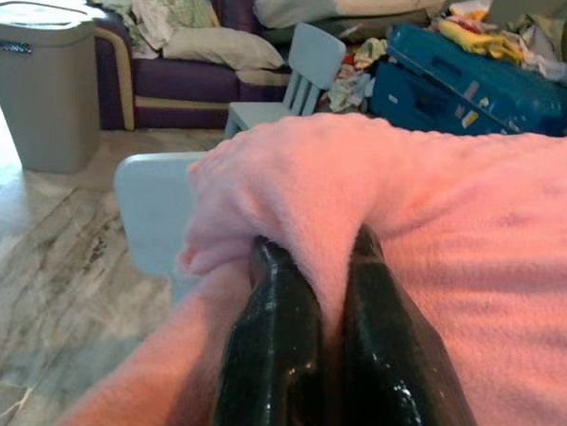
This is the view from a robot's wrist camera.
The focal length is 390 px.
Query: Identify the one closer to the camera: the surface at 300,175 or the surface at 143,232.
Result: surface at 300,175
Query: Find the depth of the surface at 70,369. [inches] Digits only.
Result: 35.5
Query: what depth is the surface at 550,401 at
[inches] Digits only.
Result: 2.7
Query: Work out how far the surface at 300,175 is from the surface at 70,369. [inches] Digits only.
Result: 40.8
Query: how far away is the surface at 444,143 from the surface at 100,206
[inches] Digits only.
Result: 55.4
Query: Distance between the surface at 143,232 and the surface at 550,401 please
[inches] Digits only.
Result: 20.5
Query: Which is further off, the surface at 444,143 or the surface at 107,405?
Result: surface at 444,143
